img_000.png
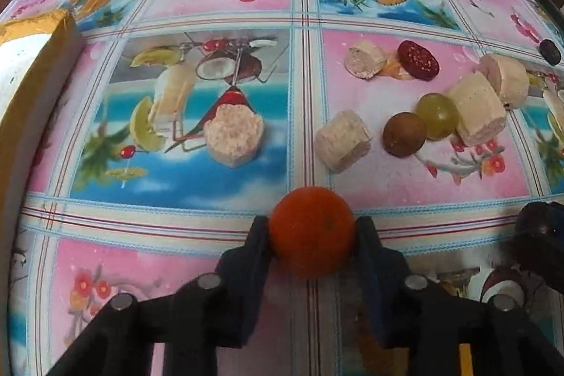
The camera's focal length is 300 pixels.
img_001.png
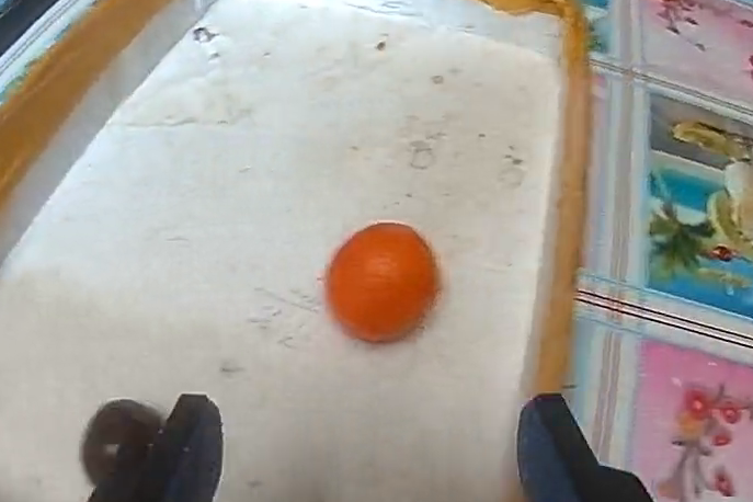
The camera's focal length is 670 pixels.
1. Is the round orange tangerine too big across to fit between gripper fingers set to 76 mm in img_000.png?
No
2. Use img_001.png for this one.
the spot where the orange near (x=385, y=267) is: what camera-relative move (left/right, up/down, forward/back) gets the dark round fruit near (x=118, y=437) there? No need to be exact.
69 mm to the right, 42 mm up and 30 mm forward
